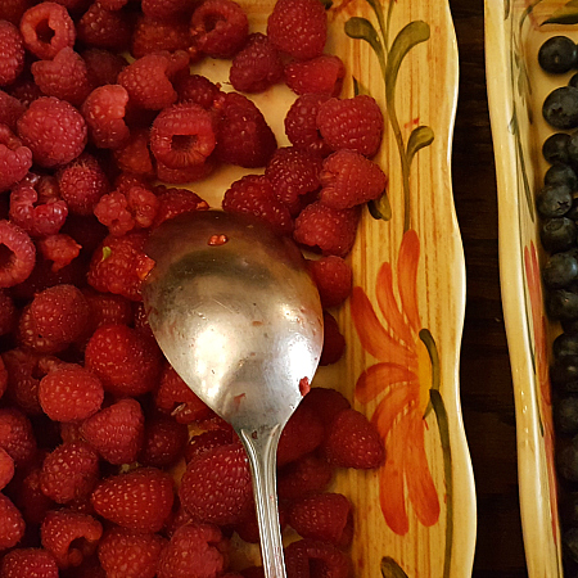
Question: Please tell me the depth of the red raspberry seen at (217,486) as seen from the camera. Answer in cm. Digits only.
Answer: 24.9

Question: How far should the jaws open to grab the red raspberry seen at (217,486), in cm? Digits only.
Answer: 1.9

